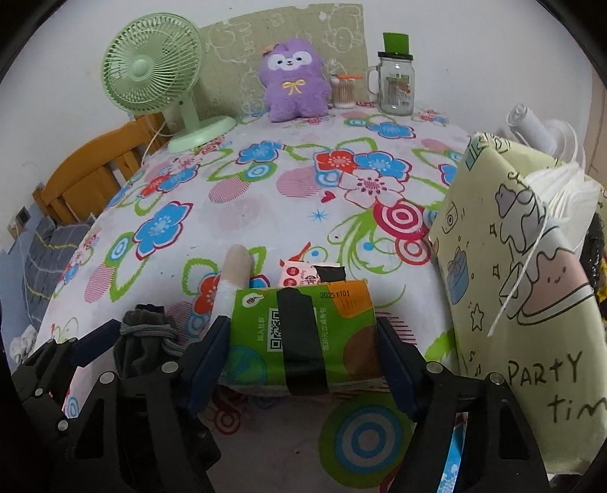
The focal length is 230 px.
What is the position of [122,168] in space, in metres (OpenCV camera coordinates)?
(-0.595, -0.303, 0.562)

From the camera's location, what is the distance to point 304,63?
34.6cm

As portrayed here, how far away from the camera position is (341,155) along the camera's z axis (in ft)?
0.908

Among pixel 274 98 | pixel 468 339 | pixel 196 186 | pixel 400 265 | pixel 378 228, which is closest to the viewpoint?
pixel 468 339

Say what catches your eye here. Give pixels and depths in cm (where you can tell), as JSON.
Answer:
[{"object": "small pink packet", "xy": [300, 275], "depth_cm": 15.7}, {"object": "cotton swab jar", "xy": [343, 91], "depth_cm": 40.4}, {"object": "pale green paper bag", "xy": [531, 303]}, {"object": "green tissue pack", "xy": [304, 334], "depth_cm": 10.4}]

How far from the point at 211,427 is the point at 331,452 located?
0.071 metres

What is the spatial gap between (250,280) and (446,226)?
0.141m

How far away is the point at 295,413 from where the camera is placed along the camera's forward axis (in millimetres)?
108

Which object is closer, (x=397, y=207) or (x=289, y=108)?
(x=397, y=207)

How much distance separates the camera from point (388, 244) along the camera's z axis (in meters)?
0.173

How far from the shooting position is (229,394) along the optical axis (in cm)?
11.8

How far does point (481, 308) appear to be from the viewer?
0.084 m

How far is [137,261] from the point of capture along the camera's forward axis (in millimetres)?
206

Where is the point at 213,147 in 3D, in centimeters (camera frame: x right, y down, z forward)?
(-16.3, -20.9, 37.6)

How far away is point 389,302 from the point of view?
0.143 metres

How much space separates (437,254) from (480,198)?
2.50 inches

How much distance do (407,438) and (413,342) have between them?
0.193 ft

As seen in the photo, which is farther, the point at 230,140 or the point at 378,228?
the point at 230,140
